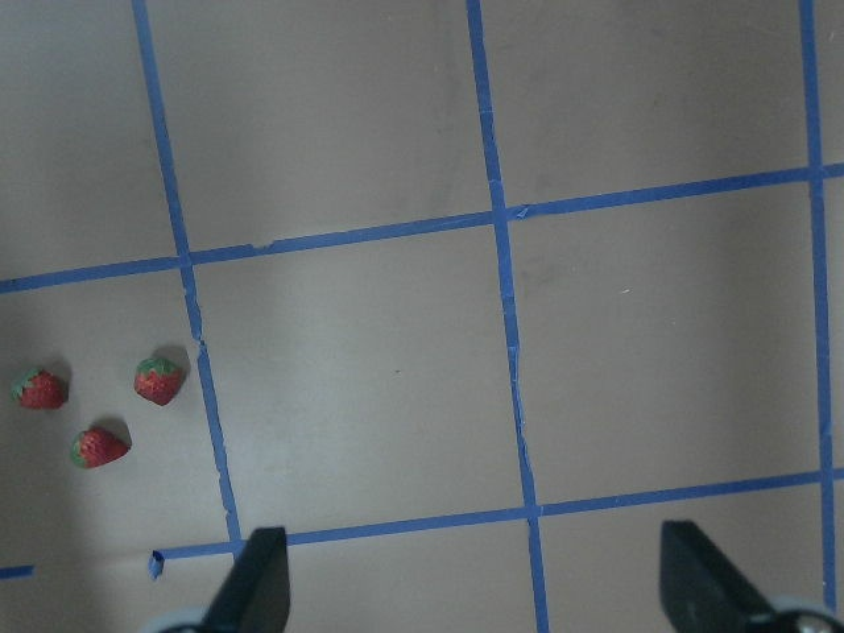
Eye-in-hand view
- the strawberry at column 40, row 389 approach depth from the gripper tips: 29.7 cm
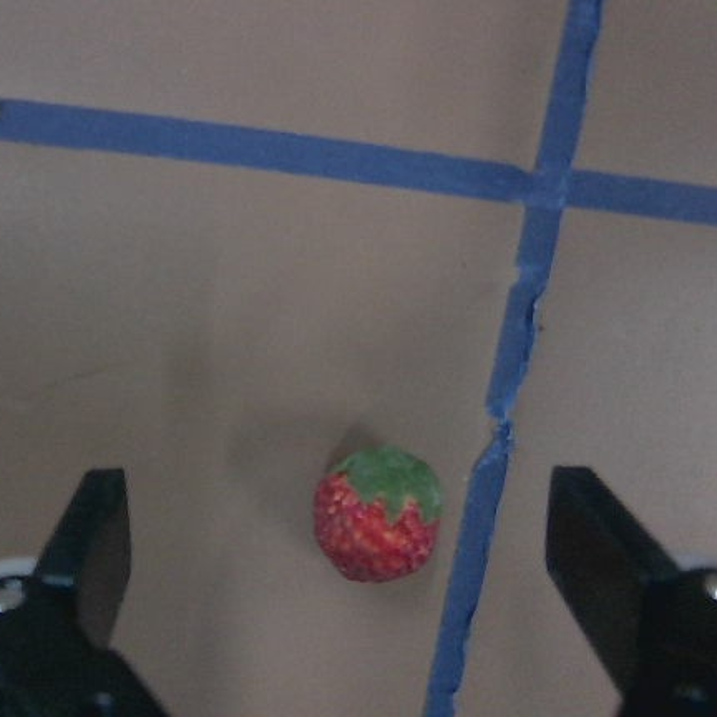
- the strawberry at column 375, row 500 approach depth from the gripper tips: 2.6 cm
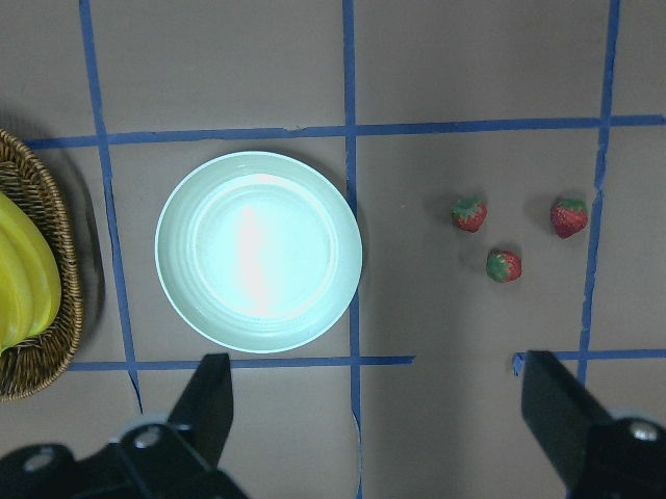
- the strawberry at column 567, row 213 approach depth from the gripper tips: 29.9 cm
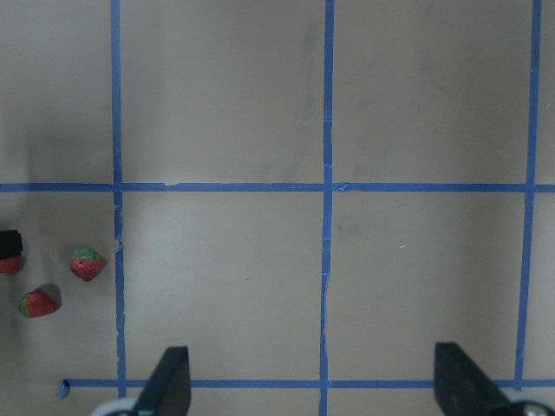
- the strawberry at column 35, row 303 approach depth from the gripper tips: 27.8 cm
